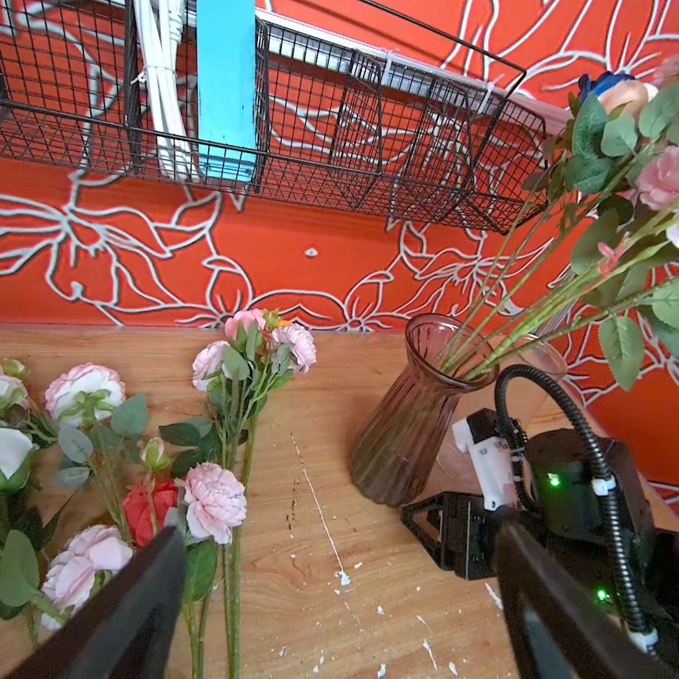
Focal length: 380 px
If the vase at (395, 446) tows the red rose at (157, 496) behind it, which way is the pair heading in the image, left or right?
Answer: Right
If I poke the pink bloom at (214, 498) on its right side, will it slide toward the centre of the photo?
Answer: No
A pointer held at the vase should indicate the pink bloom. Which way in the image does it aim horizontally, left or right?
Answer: Left
